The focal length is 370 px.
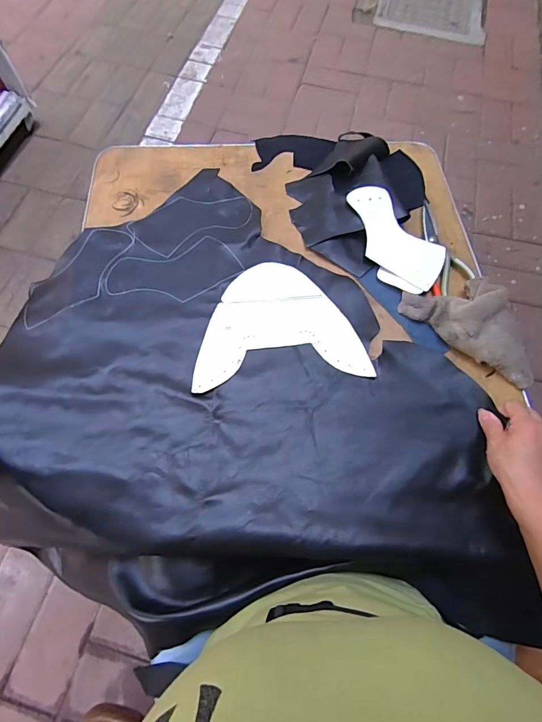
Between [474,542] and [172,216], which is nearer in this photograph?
[474,542]

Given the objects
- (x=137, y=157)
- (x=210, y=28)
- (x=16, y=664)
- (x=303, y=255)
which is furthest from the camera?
(x=210, y=28)

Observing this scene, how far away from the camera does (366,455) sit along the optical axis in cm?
44.7

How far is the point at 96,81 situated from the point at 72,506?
6.201 ft

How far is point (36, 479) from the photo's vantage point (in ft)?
1.371

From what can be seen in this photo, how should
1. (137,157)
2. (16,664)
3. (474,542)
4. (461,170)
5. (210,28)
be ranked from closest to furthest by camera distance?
(474,542)
(137,157)
(16,664)
(461,170)
(210,28)

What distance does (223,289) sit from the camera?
1.768 ft

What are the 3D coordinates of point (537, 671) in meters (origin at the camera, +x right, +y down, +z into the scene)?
(0.361, 0.422, 0.508)

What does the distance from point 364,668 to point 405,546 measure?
23.4 centimetres

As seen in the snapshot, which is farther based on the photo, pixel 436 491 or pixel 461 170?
pixel 461 170

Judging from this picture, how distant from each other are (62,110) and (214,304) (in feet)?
5.183

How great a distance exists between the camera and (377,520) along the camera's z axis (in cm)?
41.7

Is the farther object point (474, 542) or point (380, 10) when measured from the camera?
point (380, 10)

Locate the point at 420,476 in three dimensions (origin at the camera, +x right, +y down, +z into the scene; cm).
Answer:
(17.6, 13.6, 44.0)

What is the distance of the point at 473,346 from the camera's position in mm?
487

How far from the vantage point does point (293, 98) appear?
1625 mm

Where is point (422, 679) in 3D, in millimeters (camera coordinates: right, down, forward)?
(78, 165, 194)

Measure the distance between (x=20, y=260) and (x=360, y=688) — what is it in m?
1.433

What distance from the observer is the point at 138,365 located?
0.485 meters

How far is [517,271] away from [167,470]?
4.327ft

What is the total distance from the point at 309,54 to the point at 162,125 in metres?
0.827

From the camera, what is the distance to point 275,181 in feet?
2.112

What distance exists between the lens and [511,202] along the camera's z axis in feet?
4.601
